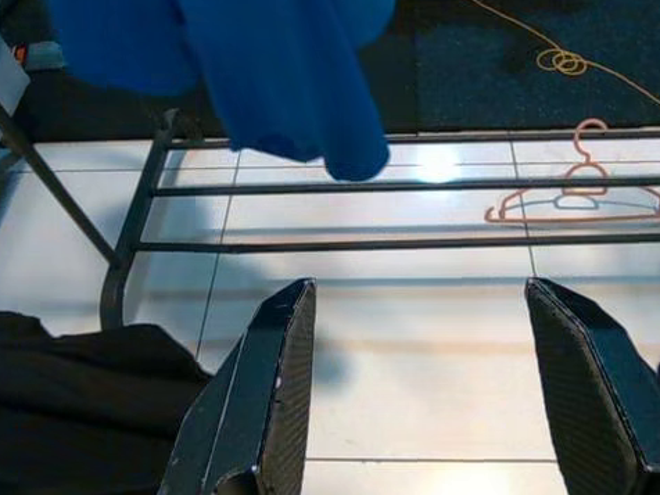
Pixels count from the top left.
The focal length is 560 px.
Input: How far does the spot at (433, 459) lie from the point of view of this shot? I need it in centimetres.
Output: 80.9 centimetres.
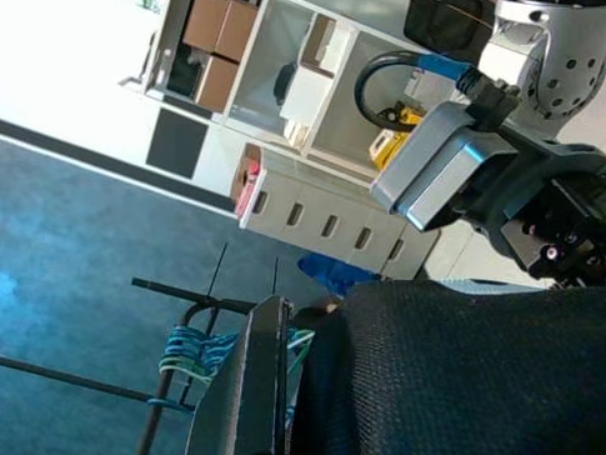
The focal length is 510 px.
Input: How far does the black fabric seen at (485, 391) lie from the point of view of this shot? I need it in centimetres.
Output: 7.0 centimetres.
